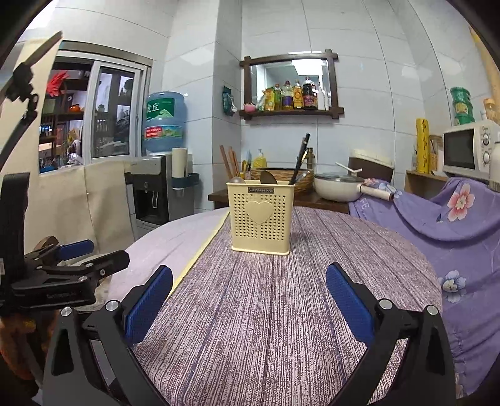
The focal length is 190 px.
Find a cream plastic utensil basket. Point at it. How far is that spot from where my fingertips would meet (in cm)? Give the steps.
Where the fingertips would meet: pixel (251, 263), depth ~ 12.9 cm
Cream plastic utensil basket: pixel (261, 209), depth ~ 39.4 cm
Forward = object depth - fingertip depth = 39.4 - 12.9 = 26.5 cm
Right of the fingertips ~ 2.3 cm
Down from the fingertips ~ -3.9 cm
Distance = sqrt(forward**2 + right**2 + down**2) = sqrt(26.5**2 + 2.3**2 + (-3.9)**2) = 26.9 cm
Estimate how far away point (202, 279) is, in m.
0.33
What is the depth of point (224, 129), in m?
1.23
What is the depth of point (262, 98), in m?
1.23
